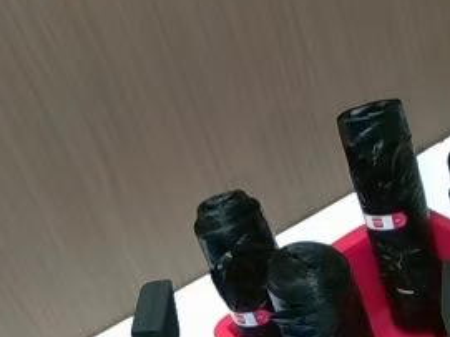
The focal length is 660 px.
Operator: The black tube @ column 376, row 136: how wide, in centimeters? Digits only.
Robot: 4.2
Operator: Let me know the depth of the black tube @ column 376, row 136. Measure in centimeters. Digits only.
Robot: 42.2
